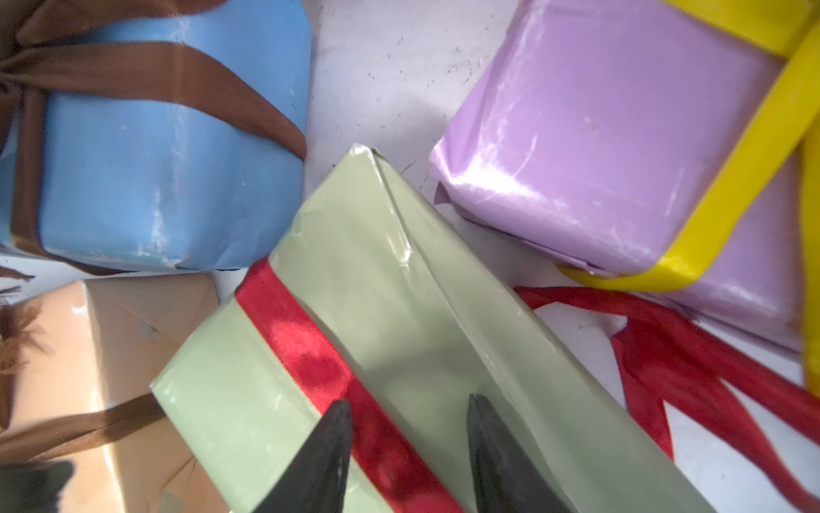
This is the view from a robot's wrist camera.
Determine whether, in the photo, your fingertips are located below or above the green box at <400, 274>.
below
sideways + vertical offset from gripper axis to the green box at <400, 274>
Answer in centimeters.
0.2 centimeters to the left; 3.9 centimeters up
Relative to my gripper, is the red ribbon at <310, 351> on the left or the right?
left
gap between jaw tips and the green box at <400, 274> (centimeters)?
roughly 4.3 centimeters
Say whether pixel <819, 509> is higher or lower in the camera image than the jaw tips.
lower
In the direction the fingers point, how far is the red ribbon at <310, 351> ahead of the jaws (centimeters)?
roughly 1.4 centimeters
